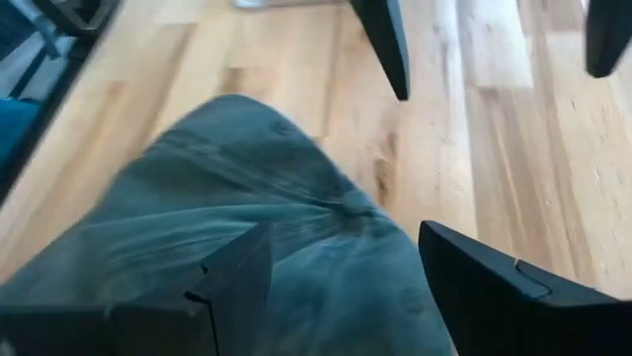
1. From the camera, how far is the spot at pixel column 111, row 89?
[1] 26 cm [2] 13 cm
1
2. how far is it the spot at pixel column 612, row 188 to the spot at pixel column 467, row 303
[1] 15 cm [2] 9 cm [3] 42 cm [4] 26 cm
1
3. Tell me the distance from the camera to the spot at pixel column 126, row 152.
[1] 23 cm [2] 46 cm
1
